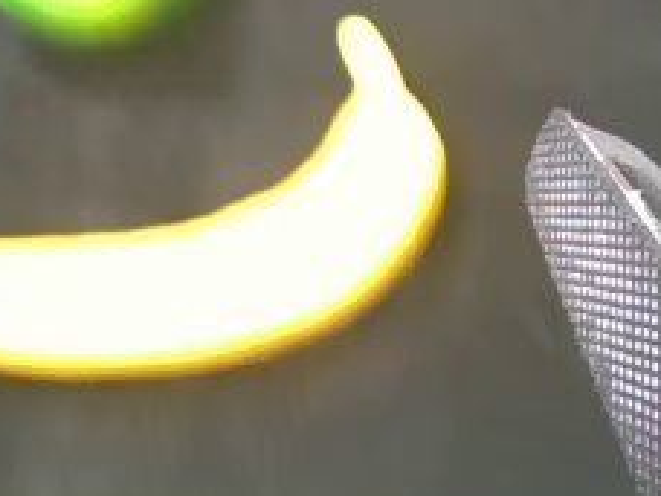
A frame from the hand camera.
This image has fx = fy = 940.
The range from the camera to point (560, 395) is 29.9 centimeters.
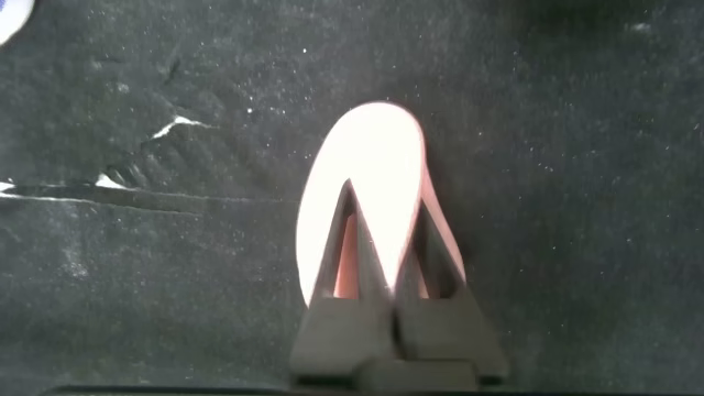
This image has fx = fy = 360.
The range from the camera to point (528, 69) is 12.8 centimeters.
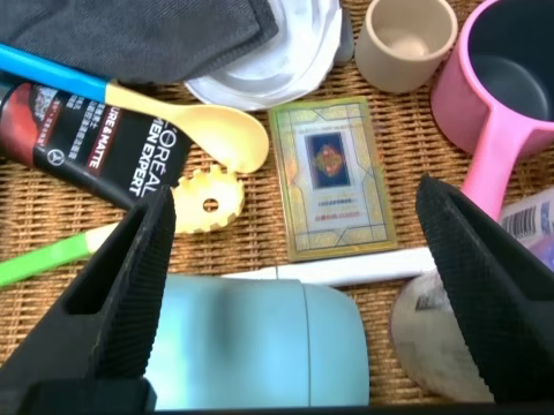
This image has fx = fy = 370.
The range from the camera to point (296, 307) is 15.7 centimeters.
